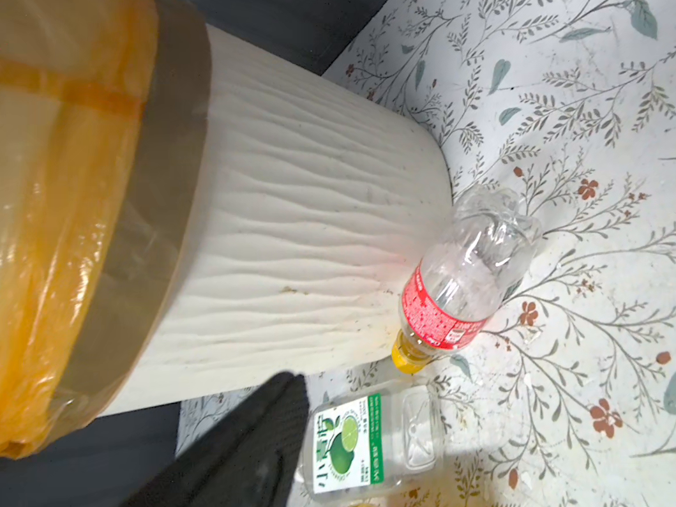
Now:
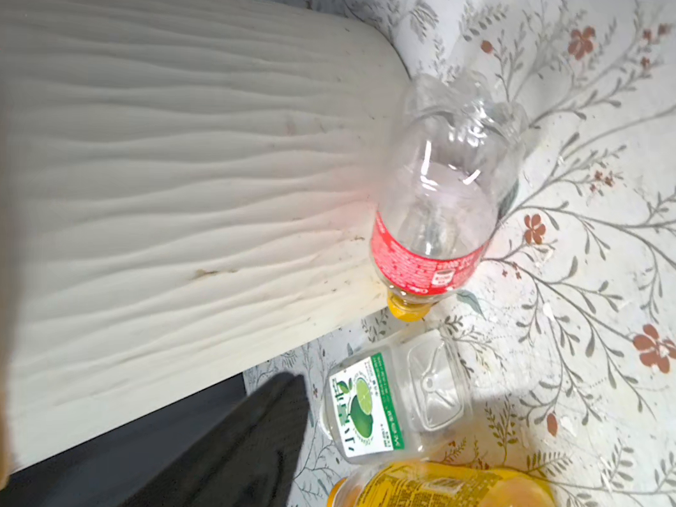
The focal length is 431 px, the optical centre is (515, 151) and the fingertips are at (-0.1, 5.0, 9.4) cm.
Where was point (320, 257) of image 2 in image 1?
[360, 299]
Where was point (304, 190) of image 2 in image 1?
[366, 244]
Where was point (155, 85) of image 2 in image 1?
[299, 149]
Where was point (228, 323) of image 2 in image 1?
[284, 334]
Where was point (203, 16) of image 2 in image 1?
[329, 105]
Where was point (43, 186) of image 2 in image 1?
[226, 203]
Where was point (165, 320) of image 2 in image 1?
[252, 319]
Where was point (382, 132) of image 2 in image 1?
[426, 213]
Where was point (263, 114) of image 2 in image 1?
[355, 183]
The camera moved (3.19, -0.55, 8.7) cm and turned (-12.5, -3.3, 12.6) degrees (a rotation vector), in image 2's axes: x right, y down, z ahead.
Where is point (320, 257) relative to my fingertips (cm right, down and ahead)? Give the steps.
In image 1: (360, 299)
Lens distortion: small
With the camera's turn undone = (360, 299) rotated by (12.5, 3.3, -12.6) degrees = (418, 224)
Disparity in x = 418 - 320 = 98 px
Pixels from centre = 418 - 515 = -97 px
Depth = (focal length * move right - pixels from centre * move ahead) / disparity = (431 * 3.19 - (-97) * 8.7) / 98 = (1374.89 - (-843.9)) / 98 = 2218.79 / 98 = 22.6 cm
Right of the camera ≈ -10.2 cm
Down from the camera ≈ 5.2 cm
From the fingertips = (right, down, depth) - fingertips = (-10.2, 5.2, 22.6) - (-0.1, 5.0, 9.4) = (-10.1, 0.2, 13.2) cm
Is that point where the fingertips would close? no
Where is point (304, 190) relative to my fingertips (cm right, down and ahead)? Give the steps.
In image 1: (366, 244)
Lens distortion: small
With the camera's turn undone = (366, 244) rotated by (12.5, 3.3, -12.6) degrees = (410, 175)
Disparity in x = 410 - 304 = 106 px
Pixels from centre = 410 - 515 = -105 px
Depth = (focal length * move right - pixels from centre * move ahead) / disparity = (431 * 3.19 - (-105) * 8.7) / 106 = (1374.89 - (-913.5)) / 106 = 2288.39 / 106 = 21.6 cm
Right of the camera = (x - centre x) * depth / focal length = (304 - 515) * 21.6 / 431 = -10.6 cm
Down from the camera = (y - centre y) * depth / focal length = (190 - 151) * 21.6 / 431 = 2.0 cm
From the fingertips = (right, down, depth) - fingertips = (-10.6, 2.0, 21.6) - (-0.1, 5.0, 9.4) = (-10.5, -3.0, 12.2) cm
Is that point where the fingertips would close? no
